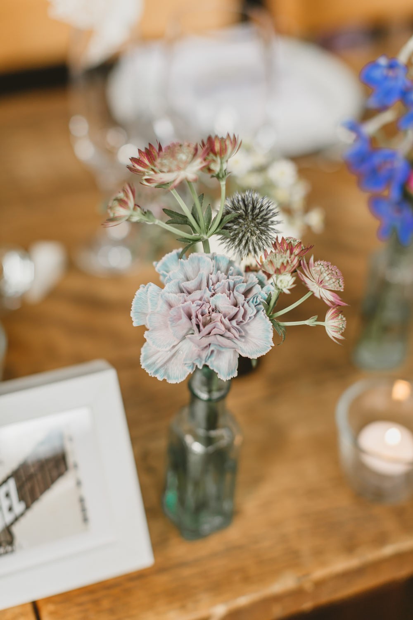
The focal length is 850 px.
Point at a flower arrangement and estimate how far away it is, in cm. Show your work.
Position in the image: (216, 281)
Edges: (172, 144), (251, 358)
Apparent size = sqrt((251 - 172)**2 + (358 - 144)**2) = 228 px
True size ~ 10.4 cm
Distance = focal length * true size / apparent size = 850 * 10.4 / 228 = 38.8 cm
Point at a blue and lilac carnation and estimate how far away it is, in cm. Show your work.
Position in the image: (201, 317)
Edges: (134, 325), (265, 297)
Apparent size = sqrt((265 - 134)**2 + (325 - 297)**2) = 134 px
True size ~ 6.0 cm
Distance = focal length * true size / apparent size = 850 * 6.0 / 134 = 38.1 cm
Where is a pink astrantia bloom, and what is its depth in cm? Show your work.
Position in the image: (168, 164)
Edges: (129, 169), (204, 159)
Apparent size = sqrt((204 - 129)**2 + (169 - 159)**2) = 76 px
True size ~ 3.4 cm
Distance = focal length * true size / apparent size = 850 * 3.4 / 76 = 38.0 cm
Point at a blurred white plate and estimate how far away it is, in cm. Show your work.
Position in the image: (237, 94)
Edges: (107, 86), (361, 97)
Apparent size = sqrt((361 - 107)**2 + (97 - 86)**2) = 254 px
True size ~ 26.4 cm
Distance = focal length * true size / apparent size = 850 * 26.4 / 254 = 88.3 cm
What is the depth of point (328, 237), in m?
0.749
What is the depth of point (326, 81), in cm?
92.3
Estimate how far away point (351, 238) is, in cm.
75.3
